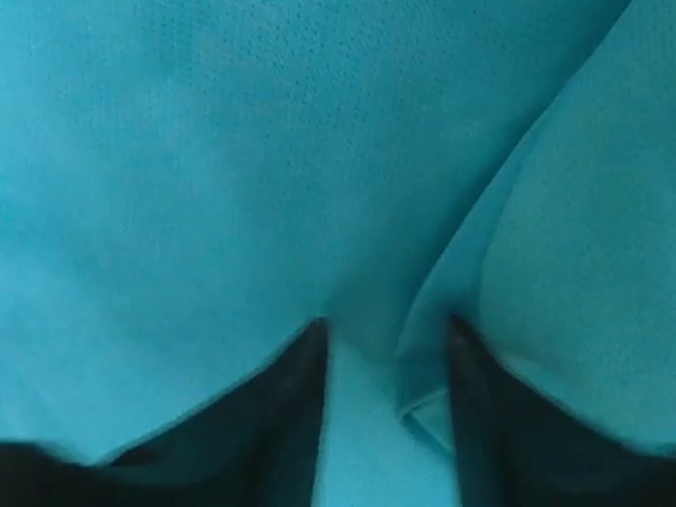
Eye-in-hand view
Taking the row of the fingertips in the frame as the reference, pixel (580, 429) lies below it.
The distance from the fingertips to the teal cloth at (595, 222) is 5.1 cm.
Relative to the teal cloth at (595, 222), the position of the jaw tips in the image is lower.
